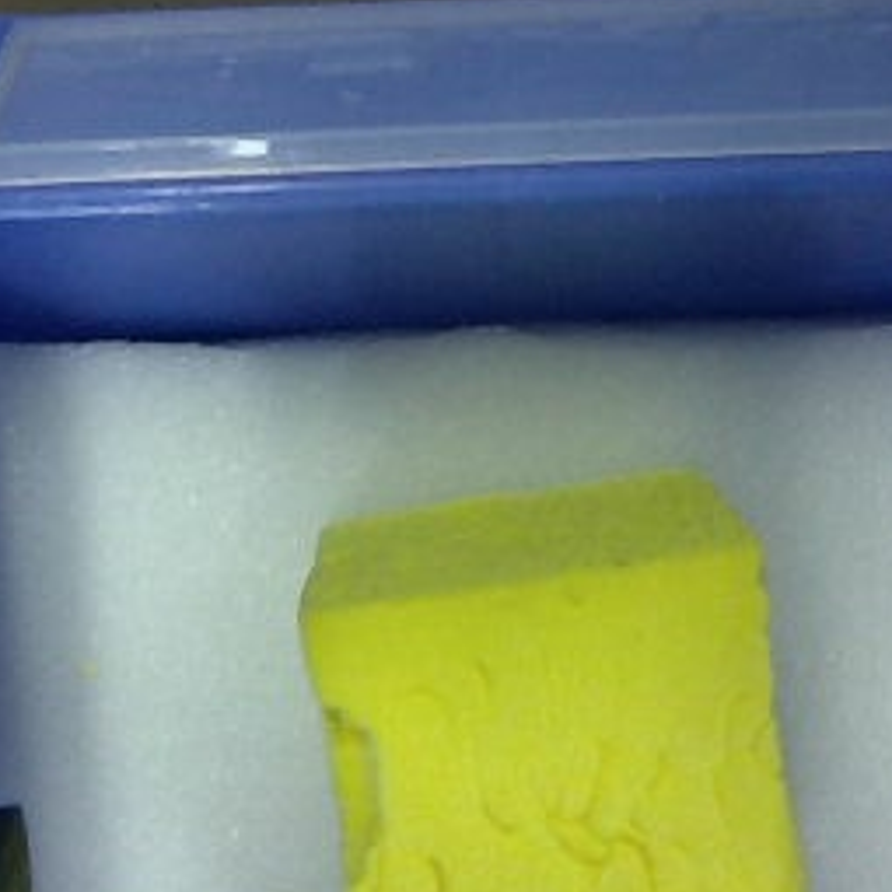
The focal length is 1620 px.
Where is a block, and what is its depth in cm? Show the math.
Pixel: (575, 781)
Edge pixels: (344, 812), (781, 754)
Size in pixels = √((781 - 344)² + (812 - 754)²) = 441 px
Actual size ≈ 5.4 cm
Depth = focal length · actual size / size in pixels = 1620 · 5.4 / 441 = 19.8 cm
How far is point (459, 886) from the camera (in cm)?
19.9
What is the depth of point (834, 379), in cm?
25.5
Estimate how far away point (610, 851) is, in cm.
19.9
